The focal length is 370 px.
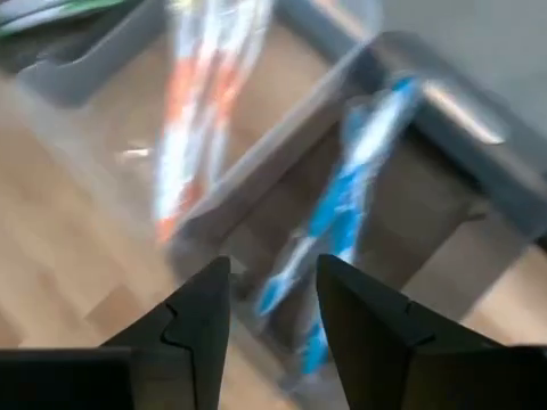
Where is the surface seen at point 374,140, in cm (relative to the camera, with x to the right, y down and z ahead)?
(6.4, -4.1, 24.2)

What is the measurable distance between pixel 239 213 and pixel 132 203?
0.083 metres

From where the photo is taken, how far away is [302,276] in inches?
10.35

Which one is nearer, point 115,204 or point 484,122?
point 484,122

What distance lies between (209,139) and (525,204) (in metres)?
0.214

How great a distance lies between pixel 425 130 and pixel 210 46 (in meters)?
0.160

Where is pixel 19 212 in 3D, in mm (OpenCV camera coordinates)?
(-197, 6, 270)

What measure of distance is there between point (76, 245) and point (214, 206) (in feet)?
0.417

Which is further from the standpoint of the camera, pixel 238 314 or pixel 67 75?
pixel 67 75

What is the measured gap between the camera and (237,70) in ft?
0.834

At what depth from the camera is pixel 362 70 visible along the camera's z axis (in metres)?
0.264

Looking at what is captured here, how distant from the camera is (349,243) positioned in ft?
0.781

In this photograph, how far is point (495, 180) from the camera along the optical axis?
0.260 m

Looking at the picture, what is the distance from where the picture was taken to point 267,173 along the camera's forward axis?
0.916ft

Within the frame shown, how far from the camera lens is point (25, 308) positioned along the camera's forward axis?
258 mm

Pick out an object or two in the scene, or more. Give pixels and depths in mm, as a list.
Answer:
- blue toothbrush (345, 216): 241 mm

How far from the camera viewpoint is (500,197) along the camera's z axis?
26.5cm

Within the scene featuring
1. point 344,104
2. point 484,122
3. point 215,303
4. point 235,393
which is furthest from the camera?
point 344,104
